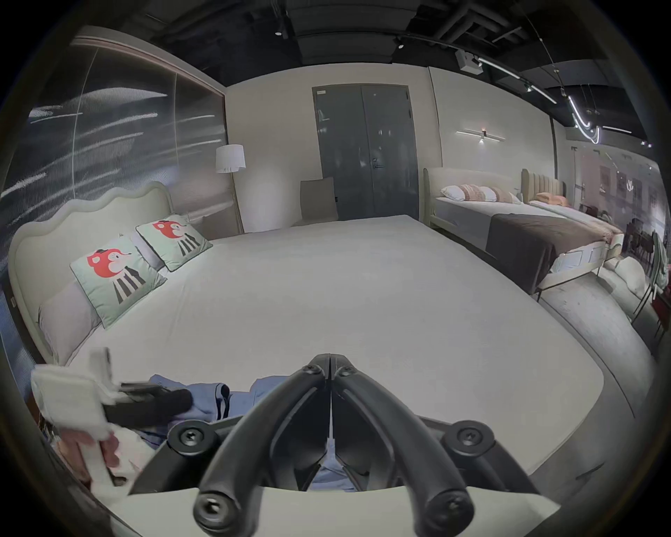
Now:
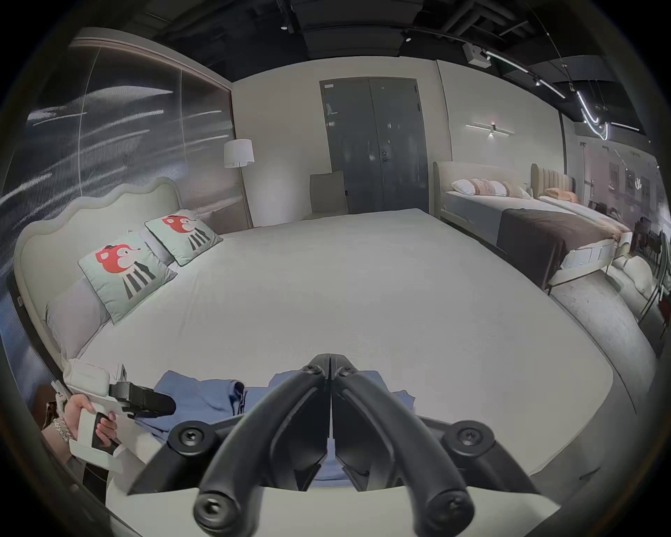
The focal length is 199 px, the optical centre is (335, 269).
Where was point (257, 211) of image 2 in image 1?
[248, 217]
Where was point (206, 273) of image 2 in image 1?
[195, 279]
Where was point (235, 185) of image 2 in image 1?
[226, 190]
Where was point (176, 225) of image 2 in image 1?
[166, 230]
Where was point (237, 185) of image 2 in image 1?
[228, 191]
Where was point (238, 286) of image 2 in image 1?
[225, 293]
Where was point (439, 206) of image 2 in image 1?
[429, 212]
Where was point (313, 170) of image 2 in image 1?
[303, 176]
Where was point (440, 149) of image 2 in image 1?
[431, 155]
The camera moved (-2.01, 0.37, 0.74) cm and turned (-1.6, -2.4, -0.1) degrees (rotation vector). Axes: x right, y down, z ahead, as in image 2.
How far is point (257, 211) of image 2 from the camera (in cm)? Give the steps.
Same point in image 1: (248, 217)
Lens distortion: too large to triangulate
Depth by eye ≈ 287.6 cm
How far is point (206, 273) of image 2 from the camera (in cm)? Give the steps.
Same point in image 1: (195, 279)
Lens distortion: too large to triangulate
Depth by eye ≈ 75.7 cm
